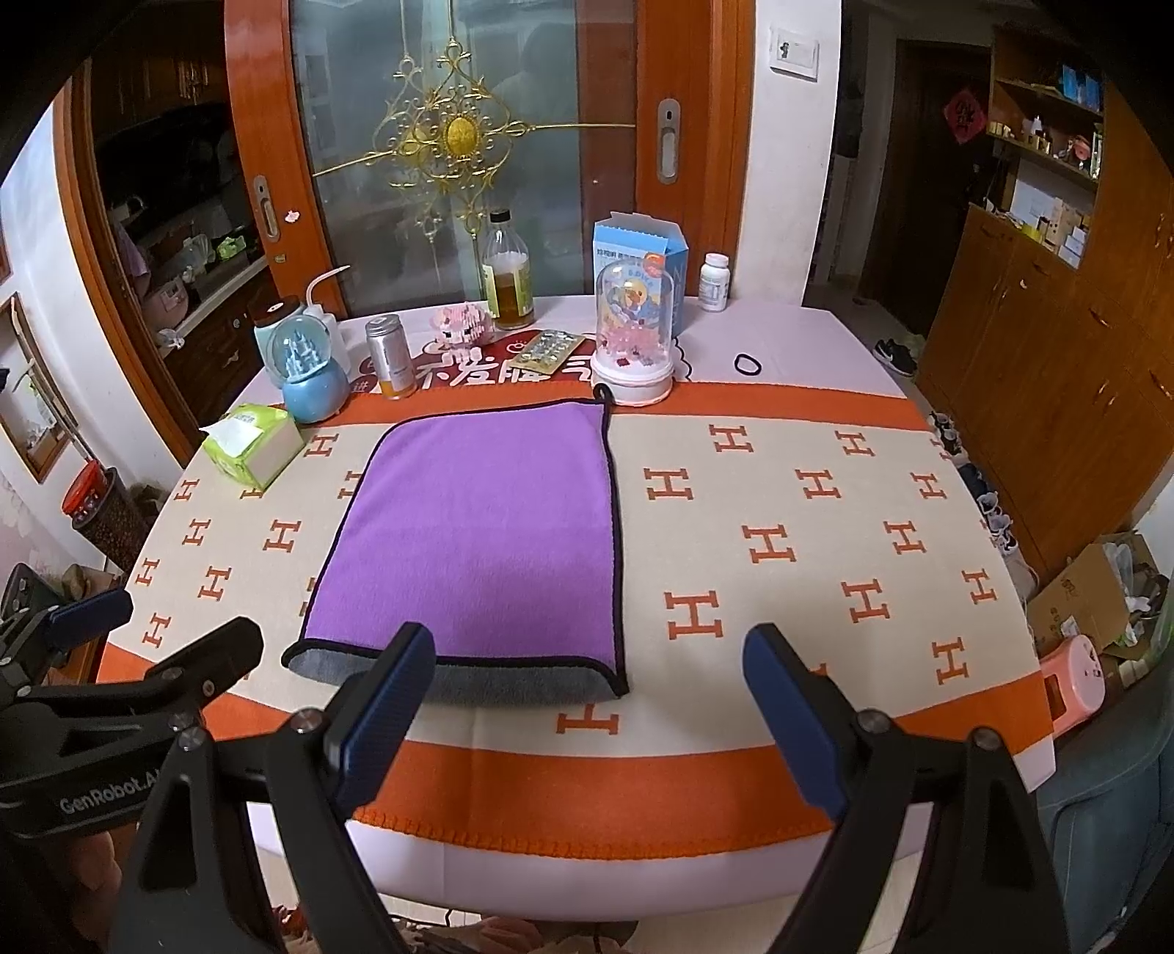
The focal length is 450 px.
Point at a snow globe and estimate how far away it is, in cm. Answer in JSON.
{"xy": [633, 289], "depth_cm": 45.0}
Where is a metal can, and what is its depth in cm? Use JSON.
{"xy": [385, 332], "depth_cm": 50.5}
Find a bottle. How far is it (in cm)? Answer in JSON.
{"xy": [507, 256], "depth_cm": 60.2}
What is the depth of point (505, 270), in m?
0.608
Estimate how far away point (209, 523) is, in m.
0.437
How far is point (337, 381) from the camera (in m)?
0.542
